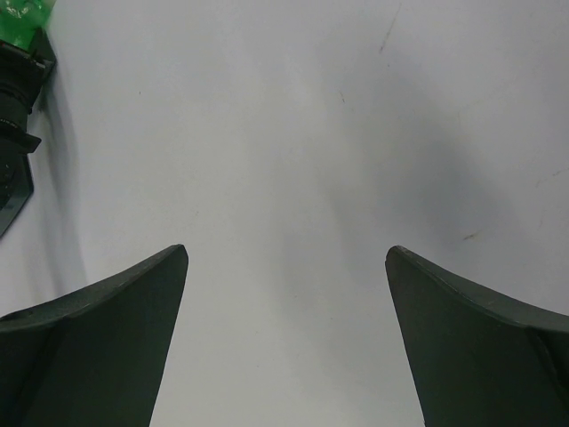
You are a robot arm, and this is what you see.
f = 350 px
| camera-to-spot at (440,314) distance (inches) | 4 |
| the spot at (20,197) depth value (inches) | 22 |
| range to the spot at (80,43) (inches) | 18 |
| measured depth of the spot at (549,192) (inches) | 7 |
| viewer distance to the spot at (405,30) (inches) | 9 |
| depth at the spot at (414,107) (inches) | 9 |
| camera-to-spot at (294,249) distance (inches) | 11 |
